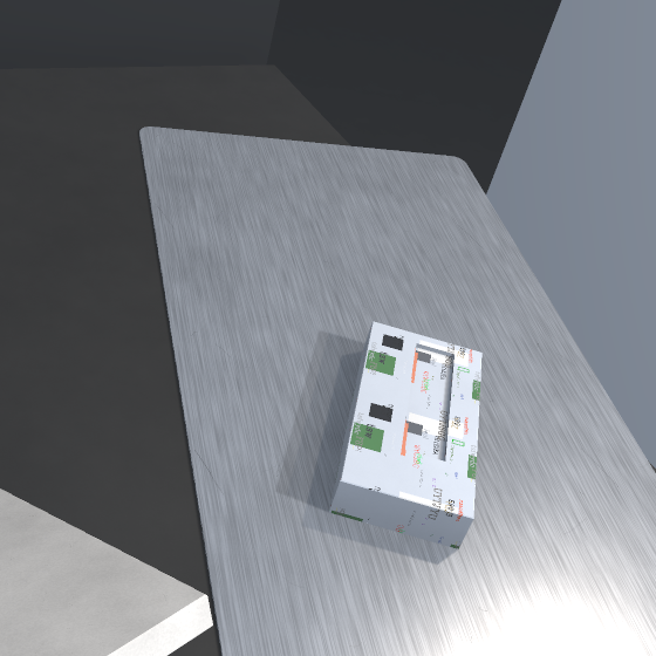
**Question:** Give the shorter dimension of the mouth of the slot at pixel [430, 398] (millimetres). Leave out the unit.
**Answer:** 25

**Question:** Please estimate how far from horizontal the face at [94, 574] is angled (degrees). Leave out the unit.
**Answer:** 29

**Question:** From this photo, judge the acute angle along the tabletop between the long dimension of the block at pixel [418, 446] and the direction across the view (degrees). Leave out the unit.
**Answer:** 81

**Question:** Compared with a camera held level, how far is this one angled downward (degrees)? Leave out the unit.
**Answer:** 37

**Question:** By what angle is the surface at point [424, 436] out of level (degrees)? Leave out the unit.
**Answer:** 0

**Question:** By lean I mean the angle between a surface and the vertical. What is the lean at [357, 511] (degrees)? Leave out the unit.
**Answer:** 0

